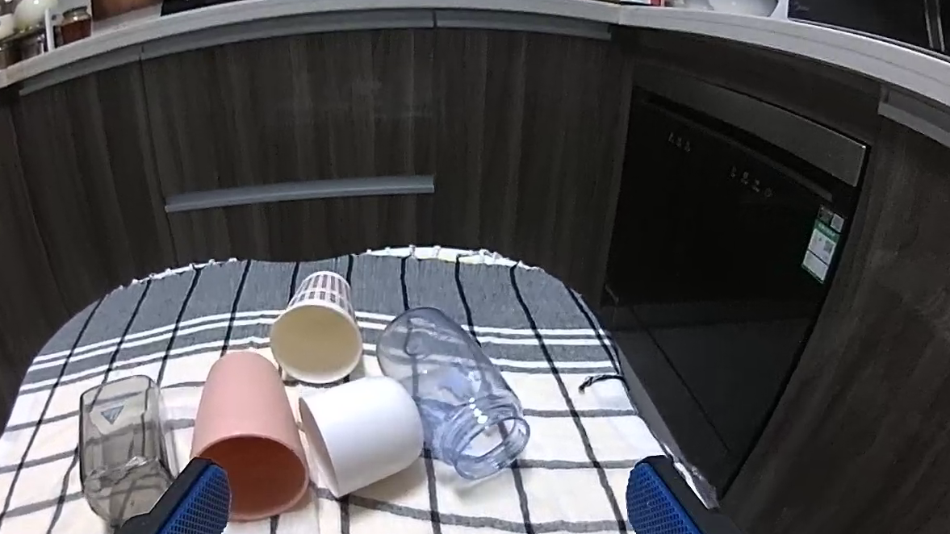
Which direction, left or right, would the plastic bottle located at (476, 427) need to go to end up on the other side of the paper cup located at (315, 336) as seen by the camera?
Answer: left
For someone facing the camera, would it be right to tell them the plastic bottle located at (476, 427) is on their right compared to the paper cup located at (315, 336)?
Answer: no
